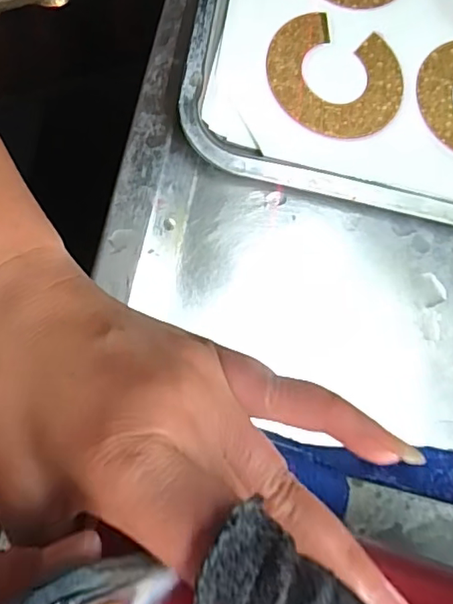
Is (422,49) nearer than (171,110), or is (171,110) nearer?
(171,110)

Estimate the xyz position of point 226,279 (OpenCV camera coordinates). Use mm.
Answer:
(-2, -15, 310)

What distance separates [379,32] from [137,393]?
11.23 inches

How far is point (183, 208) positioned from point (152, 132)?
47mm

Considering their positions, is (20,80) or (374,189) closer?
(374,189)

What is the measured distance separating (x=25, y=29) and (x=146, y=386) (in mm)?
488

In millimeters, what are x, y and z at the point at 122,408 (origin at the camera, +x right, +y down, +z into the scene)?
(-32, 30, 173)

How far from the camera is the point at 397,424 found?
33.2cm

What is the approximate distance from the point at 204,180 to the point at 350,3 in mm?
158

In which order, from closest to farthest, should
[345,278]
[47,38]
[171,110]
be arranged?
[171,110] → [345,278] → [47,38]

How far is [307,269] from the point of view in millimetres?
325

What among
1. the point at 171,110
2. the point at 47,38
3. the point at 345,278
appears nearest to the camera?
the point at 171,110

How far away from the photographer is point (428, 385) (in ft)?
1.12

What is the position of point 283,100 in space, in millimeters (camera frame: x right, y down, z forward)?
(35, -121, 314)

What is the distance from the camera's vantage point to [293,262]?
0.32 meters

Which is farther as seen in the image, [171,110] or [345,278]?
[345,278]

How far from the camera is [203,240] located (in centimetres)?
30.7

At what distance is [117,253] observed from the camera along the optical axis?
0.29 m

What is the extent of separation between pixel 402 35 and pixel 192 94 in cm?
15.3

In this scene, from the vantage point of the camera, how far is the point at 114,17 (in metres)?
0.49

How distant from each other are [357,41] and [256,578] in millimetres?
297

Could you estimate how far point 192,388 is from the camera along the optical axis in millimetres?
187

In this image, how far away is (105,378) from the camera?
0.18 metres
